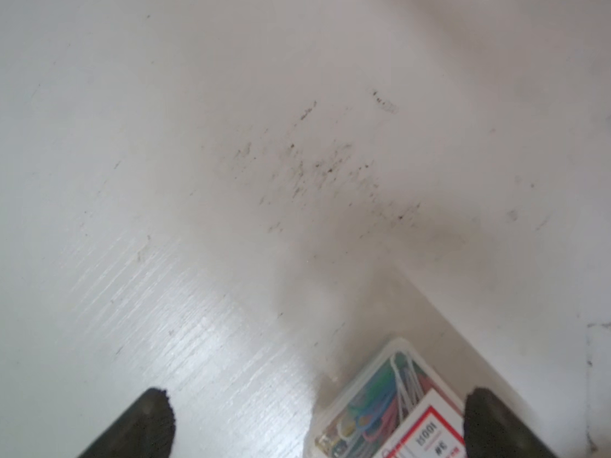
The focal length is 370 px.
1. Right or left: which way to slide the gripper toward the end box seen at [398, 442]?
Right for the end box seen at [398, 442].
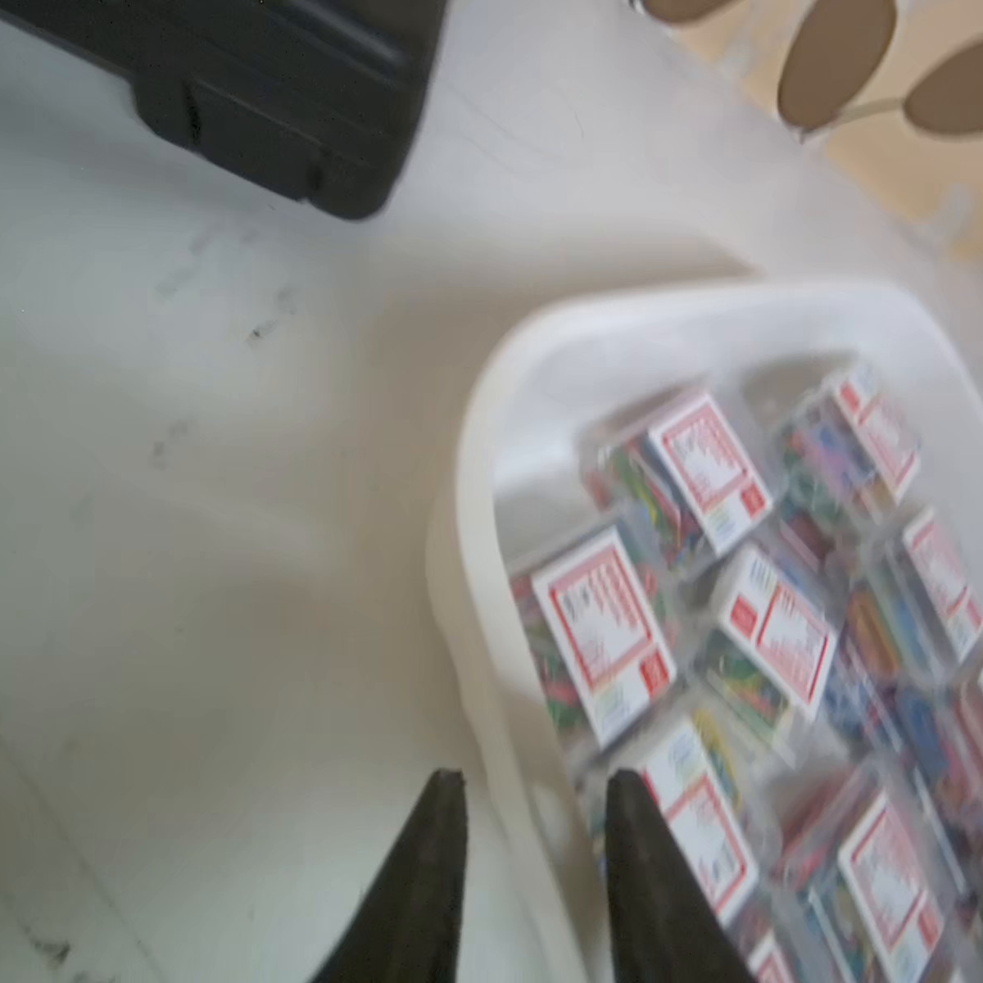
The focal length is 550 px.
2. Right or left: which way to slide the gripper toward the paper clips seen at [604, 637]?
Right for the paper clips seen at [604, 637].
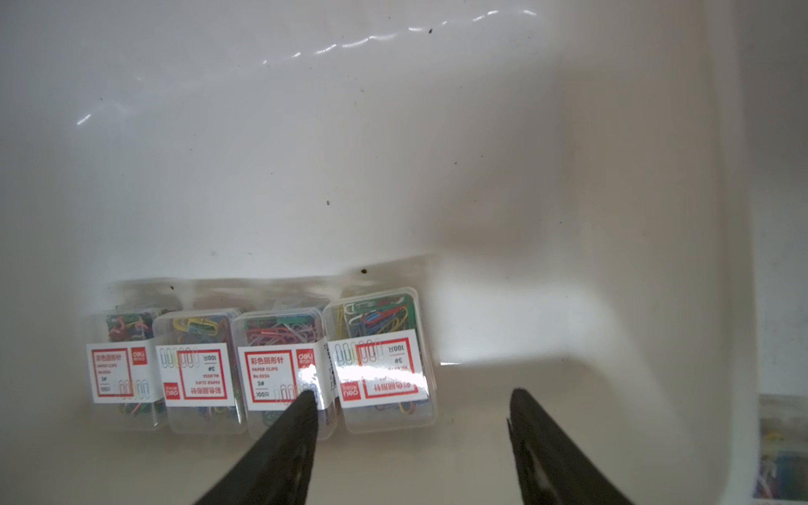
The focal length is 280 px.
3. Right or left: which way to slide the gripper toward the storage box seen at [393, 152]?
Left for the storage box seen at [393, 152].
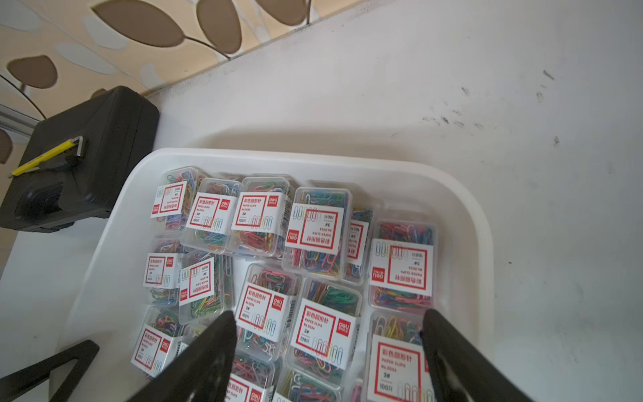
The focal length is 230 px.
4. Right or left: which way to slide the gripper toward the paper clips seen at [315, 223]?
Left for the paper clips seen at [315, 223].
